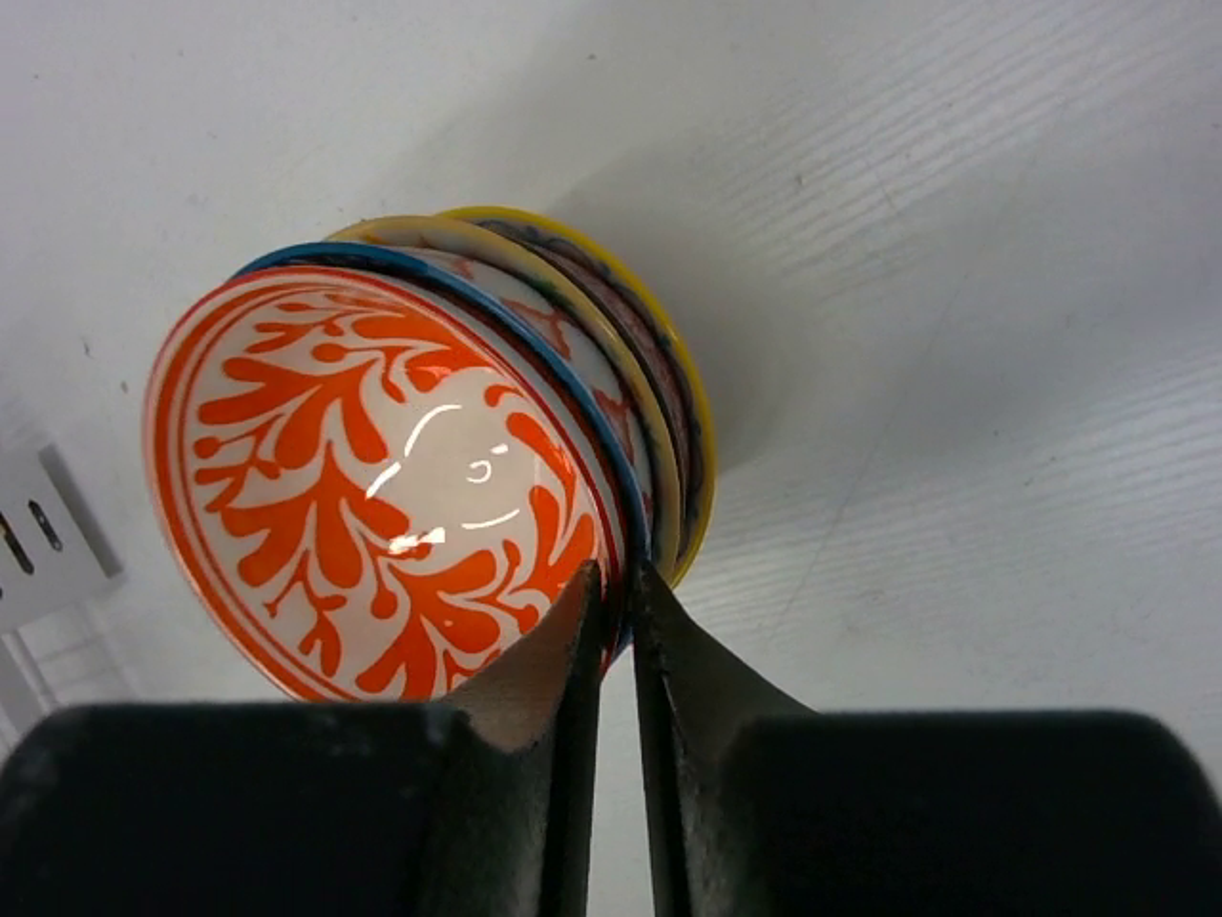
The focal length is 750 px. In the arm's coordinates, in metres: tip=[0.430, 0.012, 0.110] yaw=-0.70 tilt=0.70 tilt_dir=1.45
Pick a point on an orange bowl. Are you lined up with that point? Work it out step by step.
Orange bowl: at (384, 478)
Where the gripper would land, going straight down: (619, 560)
Offset right in the picture ≈ -0.077 m
Offset up in the picture ≈ 0.000 m
Picture right, in the arm's axes = (cos(yaw), sin(yaw)) = (cos(-0.70), sin(-0.70)) = (0.765, -0.644)
Picture up, in the arm's axes = (-sin(yaw), cos(yaw)) = (0.644, 0.765)
Move = offset right * picture right + offset up * picture up = -0.077 * (0.765, -0.644) + 0.000 * (0.644, 0.765) = (-0.059, 0.050) m
Target = tip + move = (0.430, 0.012) + (-0.059, 0.050) = (0.371, 0.062) m
Length of the move = sqrt((-0.059)^2 + 0.050^2) = 0.077 m
Lined up (within 0.02 m)? 0.077 >= 0.02, so no
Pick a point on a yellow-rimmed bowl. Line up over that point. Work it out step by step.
Yellow-rimmed bowl: at (699, 438)
Where the gripper would land, going straight down: (619, 560)
Offset right in the picture ≈ 0.001 m
Offset up in the picture ≈ 0.014 m
Picture right, in the arm's axes = (cos(yaw), sin(yaw)) = (cos(-0.70), sin(-0.70)) = (0.765, -0.644)
Picture up, in the arm's axes = (-sin(yaw), cos(yaw)) = (0.644, 0.765)
Move = offset right * picture right + offset up * picture up = 0.001 * (0.765, -0.644) + 0.014 * (0.644, 0.765) = (0.010, 0.010) m
Target = tip + move = (0.430, 0.012) + (0.010, 0.010) = (0.440, 0.022) m
Length of the move = sqrt(0.010^2 + 0.010^2) = 0.014 m
Lined up before moving (within 0.02 m)? 0.014 < 0.02, so yes
